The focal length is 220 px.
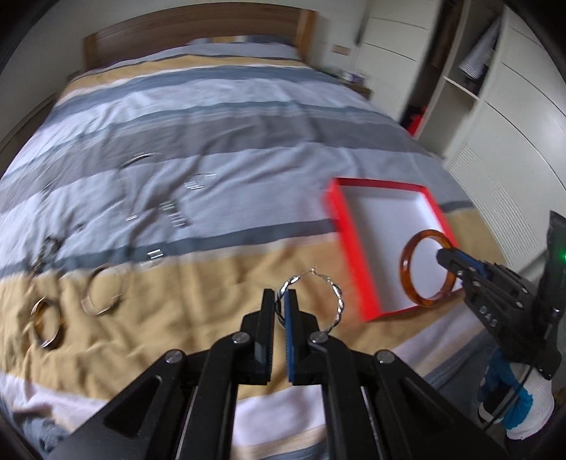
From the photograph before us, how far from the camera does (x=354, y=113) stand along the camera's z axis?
58.6cm

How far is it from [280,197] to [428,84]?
5.337 ft

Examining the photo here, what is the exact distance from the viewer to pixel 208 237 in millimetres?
270

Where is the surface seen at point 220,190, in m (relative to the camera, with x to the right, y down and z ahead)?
(-0.091, -0.073, 0.320)

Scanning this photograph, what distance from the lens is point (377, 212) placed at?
1.104ft

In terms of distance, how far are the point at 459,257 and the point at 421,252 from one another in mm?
164

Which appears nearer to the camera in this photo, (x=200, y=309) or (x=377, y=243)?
(x=200, y=309)

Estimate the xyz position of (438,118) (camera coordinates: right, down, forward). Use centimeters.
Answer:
(111.3, -84.4, 105.4)

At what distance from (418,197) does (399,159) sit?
150mm

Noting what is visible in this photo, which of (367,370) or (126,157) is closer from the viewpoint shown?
(367,370)

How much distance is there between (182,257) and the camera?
24.7 cm

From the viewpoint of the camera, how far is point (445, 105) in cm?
95.8

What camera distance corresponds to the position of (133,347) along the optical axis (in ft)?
0.558

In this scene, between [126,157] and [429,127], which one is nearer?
[126,157]

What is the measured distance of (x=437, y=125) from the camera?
1.102m

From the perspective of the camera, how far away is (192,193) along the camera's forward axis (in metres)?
0.313

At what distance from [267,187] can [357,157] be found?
22.0 centimetres

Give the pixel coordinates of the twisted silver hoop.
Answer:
[336, 292]
